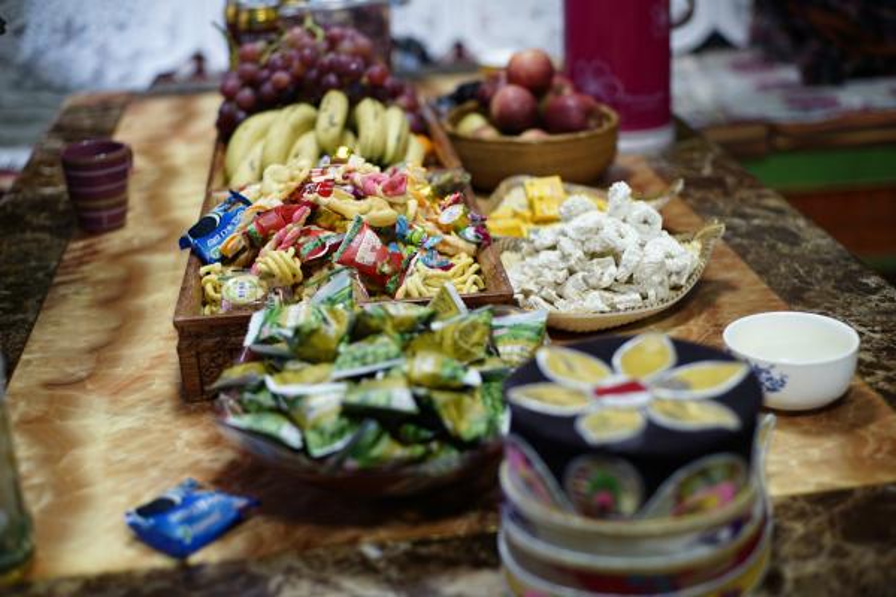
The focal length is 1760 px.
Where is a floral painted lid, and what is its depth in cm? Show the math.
Location: (633, 426)
Endpoints: (511, 426), (756, 423)
Apparent size = √((756 − 511)² + (426 − 423)²) = 245 px
Actual size ≈ 17.5 cm
Depth = focal length × actual size / apparent size = 1760 × 17.5 / 245 = 125.7 cm
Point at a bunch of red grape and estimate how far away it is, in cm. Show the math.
Location: (309, 75)
Endpoints: (221, 79), (409, 85)
Apparent size = √((409 − 221)² + (85 − 79)²) = 188 px
Actual size ≈ 24.8 cm
Depth = focal length × actual size / apparent size = 1760 × 24.8 / 188 = 232.2 cm
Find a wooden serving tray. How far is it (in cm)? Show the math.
Location: (229, 327)
Endpoints: (178, 330), (477, 208)
Apparent size = √((477 − 178)² + (330 − 208)²) = 323 px
Actual size ≈ 29.6 cm
Depth = focal length × actual size / apparent size = 1760 × 29.6 / 323 = 161.3 cm
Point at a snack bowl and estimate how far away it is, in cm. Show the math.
Location: (365, 478)
Endpoints: (221, 433), (490, 478)
Apparent size = √((490 − 221)² + (478 − 433)²) = 273 px
Actual size ≈ 21.5 cm
Depth = focal length × actual size / apparent size = 1760 × 21.5 / 273 = 138.6 cm
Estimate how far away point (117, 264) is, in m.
2.033
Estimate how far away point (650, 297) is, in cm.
174.0
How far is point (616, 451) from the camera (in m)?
1.231
